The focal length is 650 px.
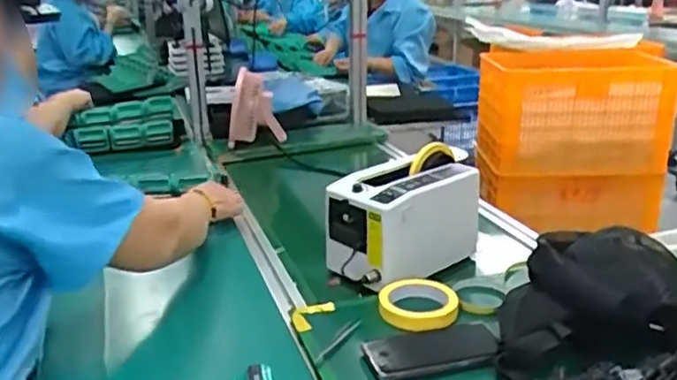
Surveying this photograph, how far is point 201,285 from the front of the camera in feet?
3.862

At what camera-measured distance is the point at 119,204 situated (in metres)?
0.816

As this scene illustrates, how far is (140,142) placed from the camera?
1713 mm

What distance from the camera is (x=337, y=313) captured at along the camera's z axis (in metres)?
0.875

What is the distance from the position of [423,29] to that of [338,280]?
6.784 feet

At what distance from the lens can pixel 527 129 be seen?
2.497m

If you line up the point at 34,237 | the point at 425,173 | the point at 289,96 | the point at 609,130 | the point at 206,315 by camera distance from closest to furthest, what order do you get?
the point at 34,237, the point at 425,173, the point at 206,315, the point at 289,96, the point at 609,130

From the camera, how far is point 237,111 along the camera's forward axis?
186.2cm

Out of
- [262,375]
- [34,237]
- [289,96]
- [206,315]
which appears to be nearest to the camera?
[262,375]

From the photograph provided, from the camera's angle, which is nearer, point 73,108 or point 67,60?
point 73,108

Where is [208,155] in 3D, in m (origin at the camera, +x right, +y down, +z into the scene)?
(-0.344, -0.092, 1.710)

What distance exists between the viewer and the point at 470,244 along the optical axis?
1.079 meters

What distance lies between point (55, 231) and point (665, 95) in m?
2.474

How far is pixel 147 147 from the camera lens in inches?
68.13

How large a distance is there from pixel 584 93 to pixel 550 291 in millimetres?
2060

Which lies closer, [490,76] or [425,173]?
[425,173]

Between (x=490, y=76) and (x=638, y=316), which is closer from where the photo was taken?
(x=638, y=316)

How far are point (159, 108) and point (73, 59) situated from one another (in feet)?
4.044

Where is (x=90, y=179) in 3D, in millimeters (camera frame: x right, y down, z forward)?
(-300, -12, 784)

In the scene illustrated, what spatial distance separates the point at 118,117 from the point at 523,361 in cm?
128.4

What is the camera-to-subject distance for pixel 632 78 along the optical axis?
2578 millimetres

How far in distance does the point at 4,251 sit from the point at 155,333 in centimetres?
52.5

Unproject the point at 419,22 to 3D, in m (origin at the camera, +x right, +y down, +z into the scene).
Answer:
(0.357, -0.738, 2.854)
